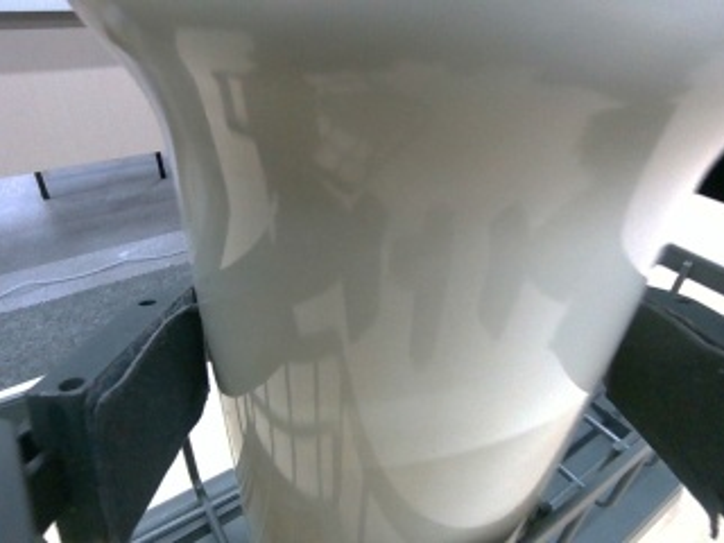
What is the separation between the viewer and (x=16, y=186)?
6.263 feet

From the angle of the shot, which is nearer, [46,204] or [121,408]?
[121,408]

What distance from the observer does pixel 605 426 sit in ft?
0.719

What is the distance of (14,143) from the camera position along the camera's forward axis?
4.093 ft

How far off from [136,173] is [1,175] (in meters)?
0.827

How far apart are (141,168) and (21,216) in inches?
20.72

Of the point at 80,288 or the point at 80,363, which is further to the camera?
the point at 80,288

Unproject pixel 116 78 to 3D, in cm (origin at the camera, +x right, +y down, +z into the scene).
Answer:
(-65.2, -51.4, 130.7)

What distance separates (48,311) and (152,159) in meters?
1.076

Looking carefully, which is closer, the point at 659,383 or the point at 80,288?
the point at 659,383

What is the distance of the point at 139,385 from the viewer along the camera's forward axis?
0.237 ft

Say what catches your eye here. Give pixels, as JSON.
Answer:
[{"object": "glossy tumbler", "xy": [408, 281]}]

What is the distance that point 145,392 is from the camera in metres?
0.074

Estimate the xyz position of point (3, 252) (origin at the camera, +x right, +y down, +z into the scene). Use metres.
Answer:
(-1.121, -0.060, 1.541)

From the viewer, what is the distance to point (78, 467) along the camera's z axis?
6.5cm

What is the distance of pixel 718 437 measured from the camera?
7.1cm

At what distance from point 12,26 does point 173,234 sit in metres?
0.723

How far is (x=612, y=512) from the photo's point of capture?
19.7cm
